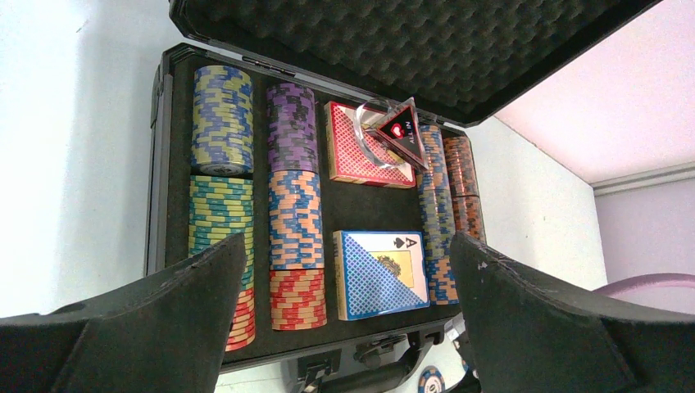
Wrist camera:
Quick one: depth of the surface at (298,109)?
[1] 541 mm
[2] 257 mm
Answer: 2
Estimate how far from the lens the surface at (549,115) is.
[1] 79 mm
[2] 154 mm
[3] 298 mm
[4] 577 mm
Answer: 4
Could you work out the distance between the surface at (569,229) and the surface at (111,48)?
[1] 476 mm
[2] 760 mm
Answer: 2
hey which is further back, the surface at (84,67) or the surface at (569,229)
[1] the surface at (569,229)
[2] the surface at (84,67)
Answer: 1
